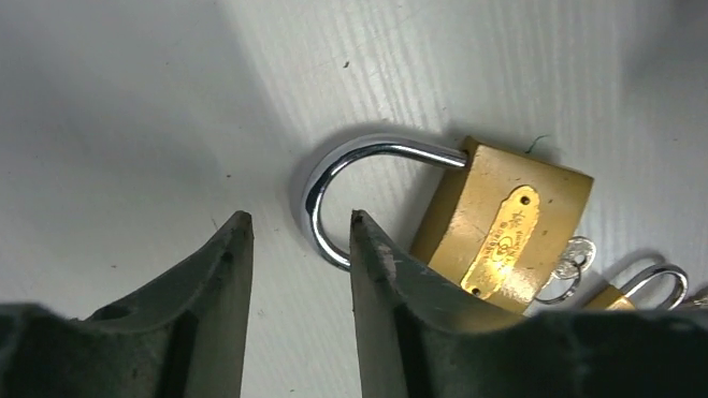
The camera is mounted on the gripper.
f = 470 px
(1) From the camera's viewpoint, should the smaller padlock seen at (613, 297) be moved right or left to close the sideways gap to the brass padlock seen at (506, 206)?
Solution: left
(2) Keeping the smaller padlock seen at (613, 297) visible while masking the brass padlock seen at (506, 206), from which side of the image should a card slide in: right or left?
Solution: left
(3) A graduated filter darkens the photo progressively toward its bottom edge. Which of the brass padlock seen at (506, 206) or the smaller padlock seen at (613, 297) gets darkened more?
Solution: the smaller padlock
